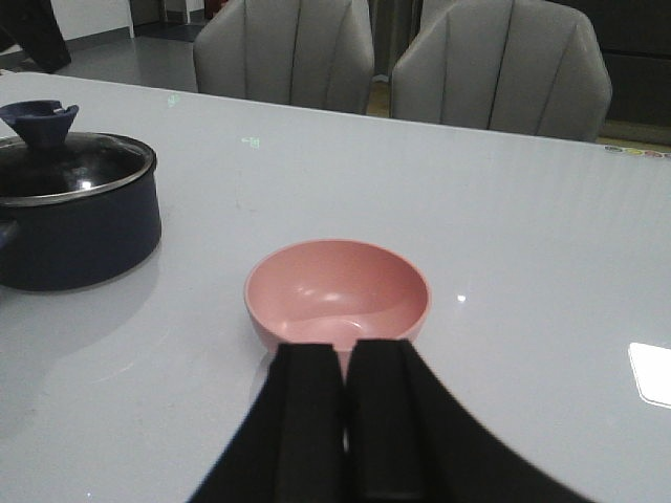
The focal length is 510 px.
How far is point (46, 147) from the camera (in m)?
0.449
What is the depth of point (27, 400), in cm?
35.0
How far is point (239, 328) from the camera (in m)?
0.421
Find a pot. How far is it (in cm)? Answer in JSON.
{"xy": [80, 220], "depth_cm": 42.2}
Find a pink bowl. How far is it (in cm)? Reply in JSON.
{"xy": [339, 292], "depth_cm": 44.1}
